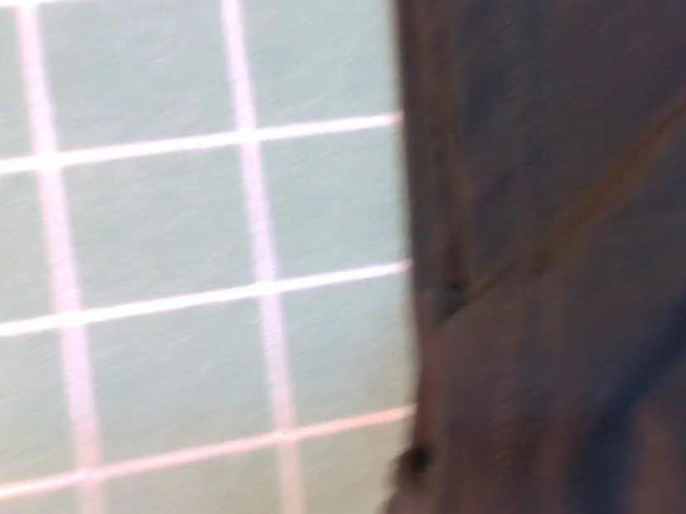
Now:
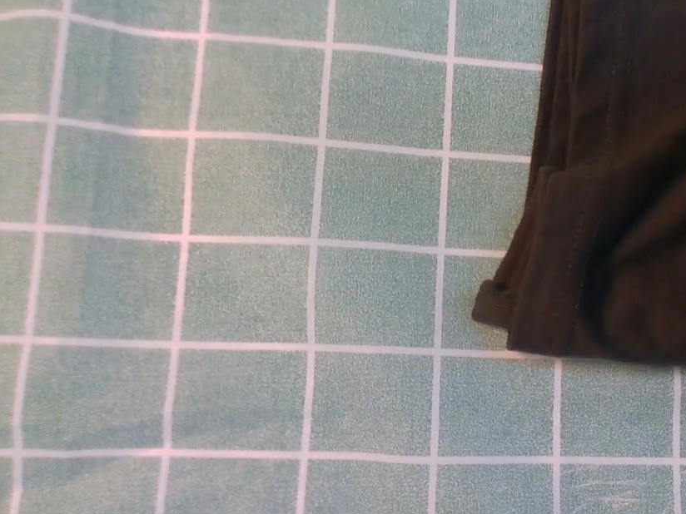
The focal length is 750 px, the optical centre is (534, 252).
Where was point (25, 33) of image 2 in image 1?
out of view
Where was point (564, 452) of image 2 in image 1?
out of view
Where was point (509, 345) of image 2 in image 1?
out of view
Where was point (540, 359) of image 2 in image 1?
out of view
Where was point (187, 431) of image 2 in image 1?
out of view
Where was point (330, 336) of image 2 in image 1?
out of view
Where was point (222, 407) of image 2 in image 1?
out of view
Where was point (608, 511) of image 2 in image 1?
out of view
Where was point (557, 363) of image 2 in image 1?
out of view
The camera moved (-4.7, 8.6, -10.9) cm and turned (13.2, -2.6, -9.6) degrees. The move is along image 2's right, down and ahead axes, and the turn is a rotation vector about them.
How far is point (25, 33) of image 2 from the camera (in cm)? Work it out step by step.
In image 1: out of view, so can't triangulate
Depth ≈ 28.2 cm
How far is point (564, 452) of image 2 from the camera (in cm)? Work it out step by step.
In image 1: out of view, so can't triangulate
Depth ≈ 29.2 cm
